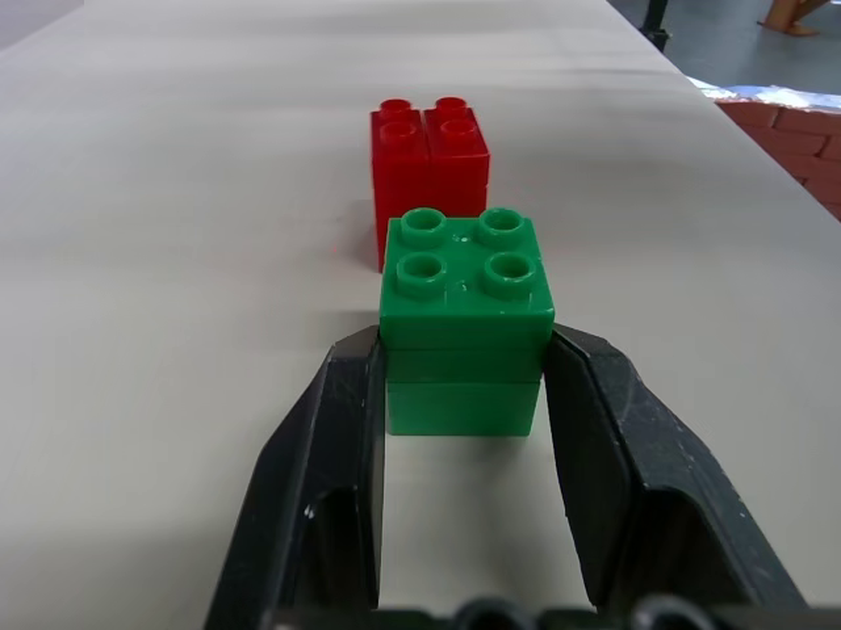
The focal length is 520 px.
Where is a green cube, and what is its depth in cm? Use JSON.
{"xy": [464, 307], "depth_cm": 9.4}
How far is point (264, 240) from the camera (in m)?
0.16
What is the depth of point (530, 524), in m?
0.09
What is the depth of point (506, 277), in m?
0.09
